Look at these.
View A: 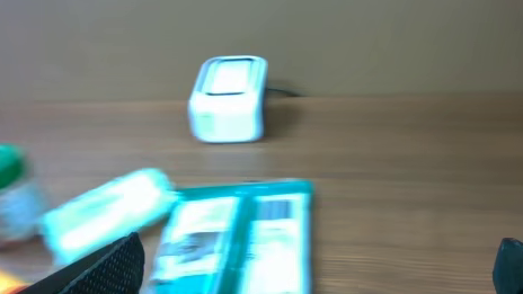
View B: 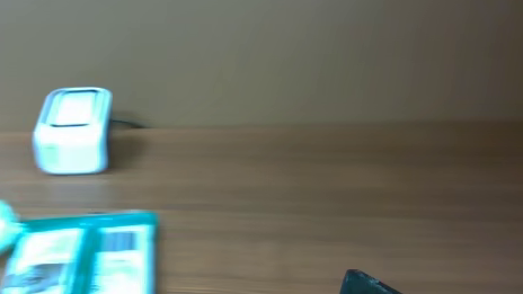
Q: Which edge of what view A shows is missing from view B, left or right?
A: Left
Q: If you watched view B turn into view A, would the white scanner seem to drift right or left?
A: Right
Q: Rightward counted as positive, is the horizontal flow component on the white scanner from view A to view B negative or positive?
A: Negative
